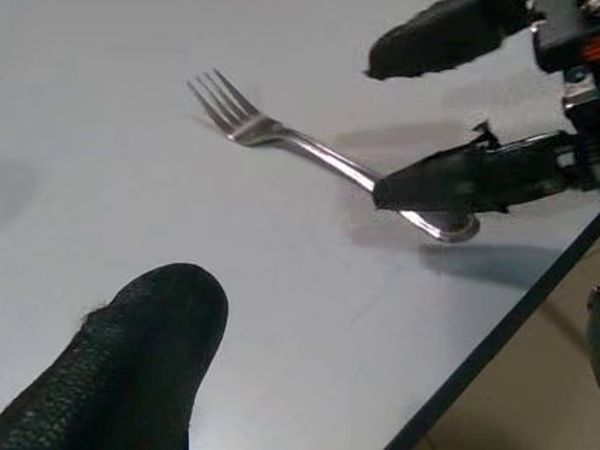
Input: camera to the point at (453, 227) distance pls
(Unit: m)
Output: The camera is 0.233 m from the point at (453, 227).
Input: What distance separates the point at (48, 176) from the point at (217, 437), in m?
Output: Best guess: 0.198 m.
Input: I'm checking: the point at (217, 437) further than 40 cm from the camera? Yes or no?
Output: no
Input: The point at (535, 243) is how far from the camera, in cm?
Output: It's 21.8 cm away.
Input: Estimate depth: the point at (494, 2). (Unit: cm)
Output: About 20.3 cm.
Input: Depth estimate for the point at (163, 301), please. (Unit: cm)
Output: About 8.5 cm from the camera.
